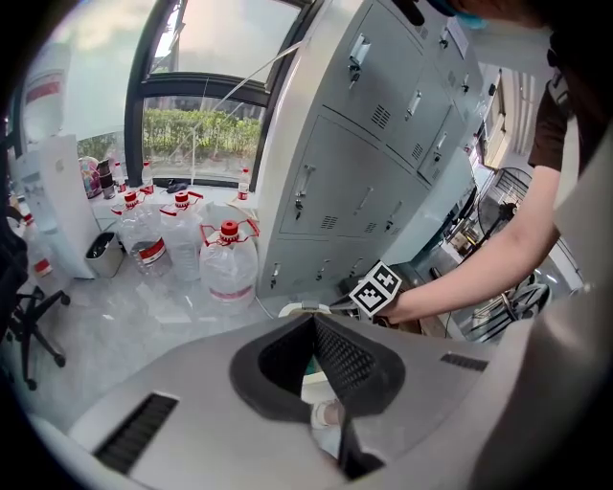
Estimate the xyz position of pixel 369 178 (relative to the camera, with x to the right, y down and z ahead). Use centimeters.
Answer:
(24.0, -26.3, 53.3)

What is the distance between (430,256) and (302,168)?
2.305 metres

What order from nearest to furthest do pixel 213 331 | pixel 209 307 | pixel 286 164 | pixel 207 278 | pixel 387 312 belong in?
pixel 387 312 → pixel 286 164 → pixel 207 278 → pixel 213 331 → pixel 209 307

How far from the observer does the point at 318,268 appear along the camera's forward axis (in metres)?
0.854

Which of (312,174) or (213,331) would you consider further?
(213,331)

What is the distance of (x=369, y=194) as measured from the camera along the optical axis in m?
0.595

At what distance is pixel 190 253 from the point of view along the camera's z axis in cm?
62.8

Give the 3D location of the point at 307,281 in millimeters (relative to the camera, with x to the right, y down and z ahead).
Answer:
(-12, 251, 919)

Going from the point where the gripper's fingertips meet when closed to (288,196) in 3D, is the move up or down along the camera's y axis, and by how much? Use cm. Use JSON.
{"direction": "up", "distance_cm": 21.0}

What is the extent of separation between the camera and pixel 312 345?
100 millimetres

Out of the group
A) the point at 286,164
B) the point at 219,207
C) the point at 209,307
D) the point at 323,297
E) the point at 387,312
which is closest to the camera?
the point at 387,312

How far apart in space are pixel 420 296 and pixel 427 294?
0.045 feet

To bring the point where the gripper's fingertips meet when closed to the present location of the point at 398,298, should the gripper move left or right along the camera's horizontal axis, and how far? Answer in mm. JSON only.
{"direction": "right", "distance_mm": 173}

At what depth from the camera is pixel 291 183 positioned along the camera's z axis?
442 mm

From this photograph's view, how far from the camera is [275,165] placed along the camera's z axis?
541 millimetres

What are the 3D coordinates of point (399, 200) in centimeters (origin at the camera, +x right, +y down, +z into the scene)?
(49.0, -23.4, 69.9)

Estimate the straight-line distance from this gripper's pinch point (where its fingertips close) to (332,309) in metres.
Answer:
0.296

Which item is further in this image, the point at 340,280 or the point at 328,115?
the point at 340,280

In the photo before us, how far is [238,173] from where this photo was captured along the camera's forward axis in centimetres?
100.3

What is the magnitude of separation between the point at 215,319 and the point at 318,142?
93.5cm

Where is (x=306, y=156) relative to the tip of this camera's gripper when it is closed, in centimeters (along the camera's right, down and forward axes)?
(-1.9, -31.5, 28.7)

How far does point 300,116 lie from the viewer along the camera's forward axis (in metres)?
0.347

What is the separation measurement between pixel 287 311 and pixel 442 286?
1.414ft

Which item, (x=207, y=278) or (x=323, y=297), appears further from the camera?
(x=323, y=297)

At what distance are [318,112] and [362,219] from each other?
0.508 metres

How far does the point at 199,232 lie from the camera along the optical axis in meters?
0.581

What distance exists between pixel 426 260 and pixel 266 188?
201.7 cm
